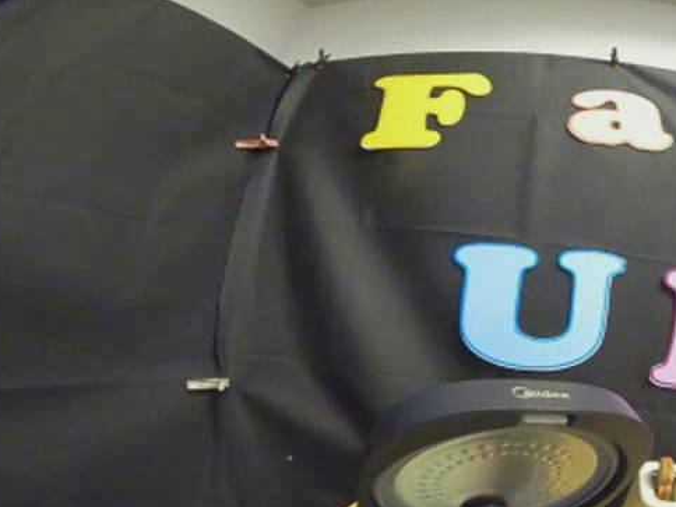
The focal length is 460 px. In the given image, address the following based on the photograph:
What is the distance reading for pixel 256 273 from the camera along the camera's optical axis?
1.04 metres

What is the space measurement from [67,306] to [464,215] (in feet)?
2.65

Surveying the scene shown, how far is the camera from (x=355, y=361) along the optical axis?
89.9 centimetres

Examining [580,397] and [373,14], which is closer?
[580,397]

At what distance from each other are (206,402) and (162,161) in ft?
2.12

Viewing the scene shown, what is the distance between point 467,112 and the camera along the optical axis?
3.045ft

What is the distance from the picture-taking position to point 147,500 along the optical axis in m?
0.82

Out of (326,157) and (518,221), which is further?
(326,157)

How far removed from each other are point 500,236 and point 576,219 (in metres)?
0.16

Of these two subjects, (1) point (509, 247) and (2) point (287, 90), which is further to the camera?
(2) point (287, 90)

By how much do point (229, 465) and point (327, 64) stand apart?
3.981 feet

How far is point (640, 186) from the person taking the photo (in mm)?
748

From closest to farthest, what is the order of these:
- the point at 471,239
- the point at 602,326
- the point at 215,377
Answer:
1. the point at 602,326
2. the point at 471,239
3. the point at 215,377

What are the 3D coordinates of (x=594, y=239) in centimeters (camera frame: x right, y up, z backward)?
(49.1, 5.2, -76.7)

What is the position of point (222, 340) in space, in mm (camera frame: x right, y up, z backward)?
(-283, -223, -1032)

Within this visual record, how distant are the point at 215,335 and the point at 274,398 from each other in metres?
0.22

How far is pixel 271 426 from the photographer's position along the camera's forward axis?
986 mm

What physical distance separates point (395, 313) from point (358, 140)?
0.47m

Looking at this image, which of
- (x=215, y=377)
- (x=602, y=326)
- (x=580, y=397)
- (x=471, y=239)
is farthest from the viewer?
(x=215, y=377)

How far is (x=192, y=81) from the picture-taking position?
0.94 metres

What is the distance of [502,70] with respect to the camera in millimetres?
922

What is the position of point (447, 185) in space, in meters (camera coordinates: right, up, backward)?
(0.222, 0.168, -0.907)

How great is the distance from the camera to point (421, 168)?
0.94 meters
